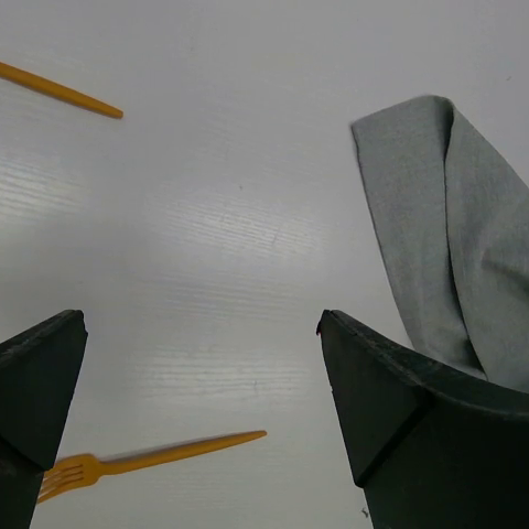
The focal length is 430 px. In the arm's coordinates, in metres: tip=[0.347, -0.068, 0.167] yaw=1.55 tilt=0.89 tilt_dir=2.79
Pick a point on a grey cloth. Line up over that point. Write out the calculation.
Grey cloth: at (474, 248)
Going straight down, the gripper lands at: (126, 281)
Offset right in the image: about 0.313 m
Offset up in the image: about 0.019 m
Image right, in the arm's axes = (cos(yaw), sin(yaw)) = (cos(1.55), sin(1.55)) = (0.021, 1.000)
Image up, in the arm's axes = (-sin(yaw), cos(yaw)) = (-1.000, 0.021)
Move = offset right * image right + offset up * image up = 0.313 * (0.021, 1.000) + 0.019 * (-1.000, 0.021) = (-0.012, 0.313) m
Target = tip + move = (0.347, -0.068) + (-0.012, 0.313) = (0.335, 0.245) m
Length of the move = sqrt((-0.012)^2 + 0.313^2) = 0.313 m
Lined up already (within 0.02 m)? 0.313 >= 0.02, so no
